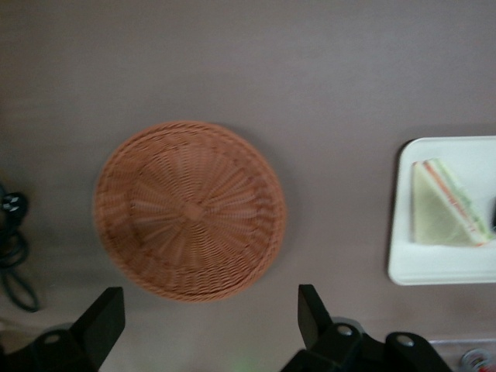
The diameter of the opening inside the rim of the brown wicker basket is 274 millimeters.
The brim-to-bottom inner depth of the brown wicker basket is 45 millimeters.
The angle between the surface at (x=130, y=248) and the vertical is 29°.
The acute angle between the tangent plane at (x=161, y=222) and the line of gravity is 88°.
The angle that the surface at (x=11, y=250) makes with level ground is 9°.
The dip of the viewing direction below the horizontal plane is 76°.
